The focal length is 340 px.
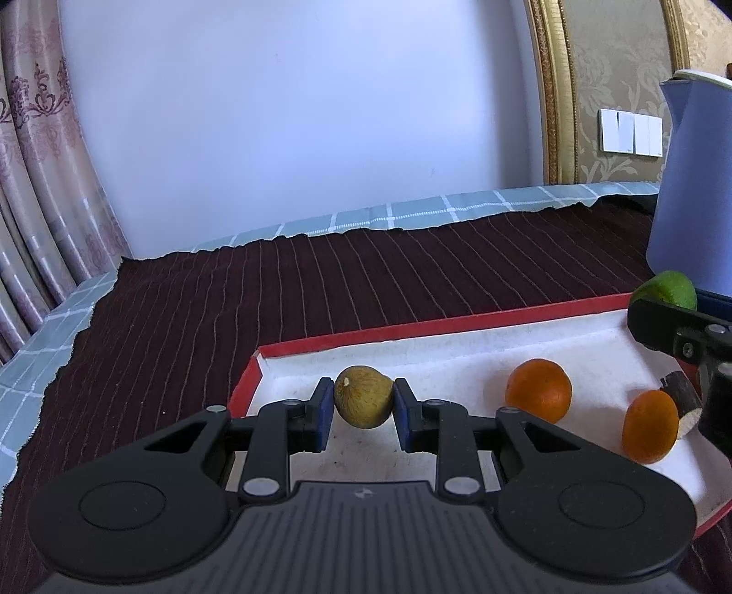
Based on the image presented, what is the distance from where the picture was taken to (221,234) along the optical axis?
86.9 cm

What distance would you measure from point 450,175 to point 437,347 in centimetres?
58.6

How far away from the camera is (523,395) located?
0.17m

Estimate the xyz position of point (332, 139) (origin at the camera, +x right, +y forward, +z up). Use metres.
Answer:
(-0.068, 0.692, 0.362)

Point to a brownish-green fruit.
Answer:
(363, 402)

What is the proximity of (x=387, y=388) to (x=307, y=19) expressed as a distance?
0.75 m

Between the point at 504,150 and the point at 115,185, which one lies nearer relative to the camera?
the point at 504,150

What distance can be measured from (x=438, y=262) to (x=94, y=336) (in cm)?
47.4

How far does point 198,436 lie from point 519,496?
85 millimetres

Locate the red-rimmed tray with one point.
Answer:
(457, 322)

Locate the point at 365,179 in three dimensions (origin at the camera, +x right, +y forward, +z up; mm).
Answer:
(6, 743, 282)

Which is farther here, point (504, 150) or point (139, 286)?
point (504, 150)

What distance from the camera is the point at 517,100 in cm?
57.5

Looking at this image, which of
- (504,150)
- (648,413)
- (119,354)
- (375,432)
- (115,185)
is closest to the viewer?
(648,413)

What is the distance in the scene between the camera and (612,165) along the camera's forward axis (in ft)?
1.71

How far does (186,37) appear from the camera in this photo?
54.4cm

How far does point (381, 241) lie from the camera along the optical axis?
16.44 inches

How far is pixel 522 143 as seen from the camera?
0.63 meters

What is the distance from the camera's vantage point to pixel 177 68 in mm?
594
